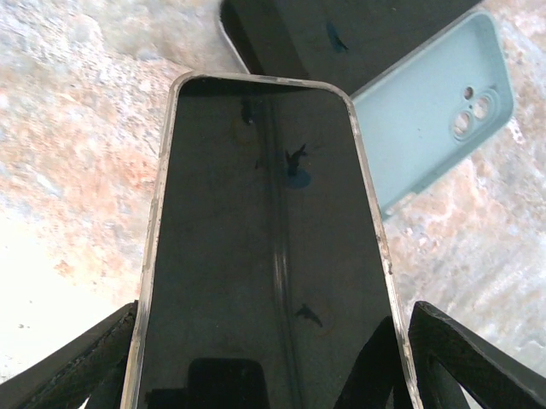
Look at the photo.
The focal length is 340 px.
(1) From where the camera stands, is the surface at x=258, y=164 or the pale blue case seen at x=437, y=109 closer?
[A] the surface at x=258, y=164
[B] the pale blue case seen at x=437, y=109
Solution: [A]
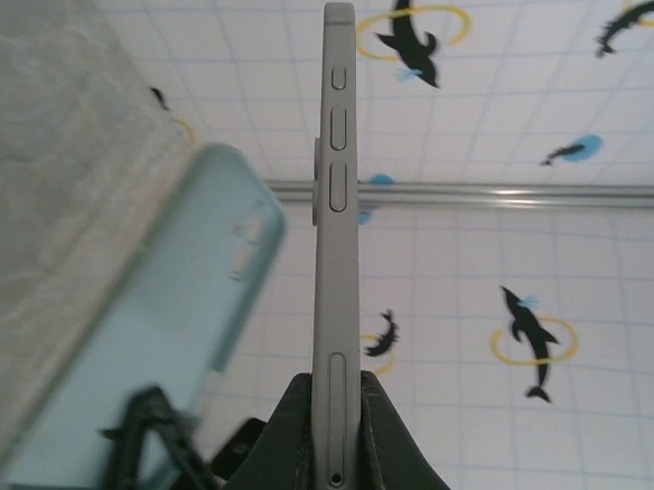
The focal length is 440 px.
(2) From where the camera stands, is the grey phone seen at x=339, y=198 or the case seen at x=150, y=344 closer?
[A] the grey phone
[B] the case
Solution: [A]
